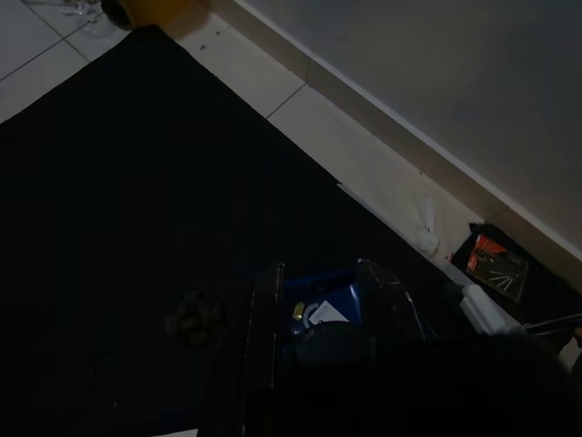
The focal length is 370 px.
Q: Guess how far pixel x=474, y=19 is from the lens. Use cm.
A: around 53.4 cm
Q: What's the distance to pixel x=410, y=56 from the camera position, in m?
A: around 0.655 m
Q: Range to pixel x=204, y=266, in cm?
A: around 74.5 cm
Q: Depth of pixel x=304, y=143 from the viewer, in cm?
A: around 85.7 cm
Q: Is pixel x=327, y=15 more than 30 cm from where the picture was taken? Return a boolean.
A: true
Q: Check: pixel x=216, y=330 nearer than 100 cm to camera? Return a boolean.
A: true
